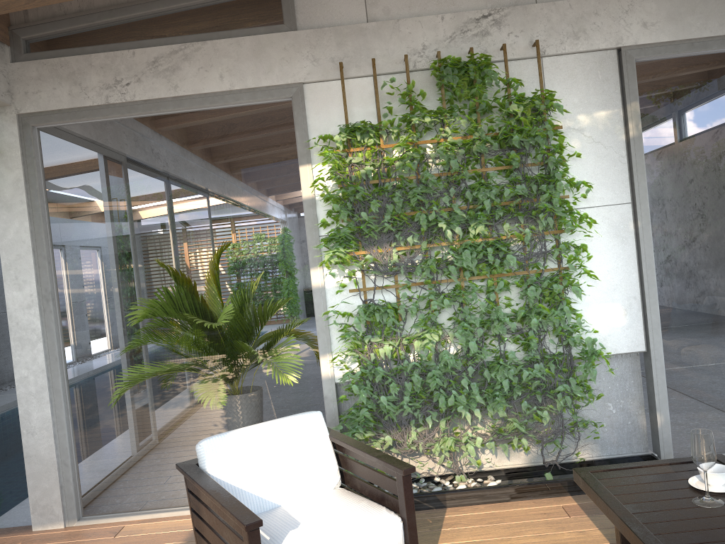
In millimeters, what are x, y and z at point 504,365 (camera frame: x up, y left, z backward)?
(-557, -843, -3727)

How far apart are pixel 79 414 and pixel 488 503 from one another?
2.63m

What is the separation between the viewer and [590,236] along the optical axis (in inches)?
150

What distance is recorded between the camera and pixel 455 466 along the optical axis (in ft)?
12.7

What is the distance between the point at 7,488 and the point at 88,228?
8.95 feet

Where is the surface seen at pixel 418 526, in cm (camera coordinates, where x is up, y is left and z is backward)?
(-141, -31, -349)

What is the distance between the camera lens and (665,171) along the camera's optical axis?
3.96 m

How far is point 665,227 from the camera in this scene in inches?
156

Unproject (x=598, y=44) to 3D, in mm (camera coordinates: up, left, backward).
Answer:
(1412, -1465, -3896)

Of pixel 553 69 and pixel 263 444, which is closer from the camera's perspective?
pixel 263 444

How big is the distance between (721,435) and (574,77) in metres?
2.45

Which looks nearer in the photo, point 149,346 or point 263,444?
point 263,444

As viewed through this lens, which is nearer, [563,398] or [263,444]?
[263,444]

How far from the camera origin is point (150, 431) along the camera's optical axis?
4.05 meters

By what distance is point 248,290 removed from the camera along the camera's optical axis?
4022 mm

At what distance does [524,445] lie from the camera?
3.80m

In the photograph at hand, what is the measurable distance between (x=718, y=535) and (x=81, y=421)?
358 centimetres

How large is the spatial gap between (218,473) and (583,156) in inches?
110

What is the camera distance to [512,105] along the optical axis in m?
3.73

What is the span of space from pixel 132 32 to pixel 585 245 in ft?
10.3

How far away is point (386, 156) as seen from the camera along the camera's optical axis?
3750 mm
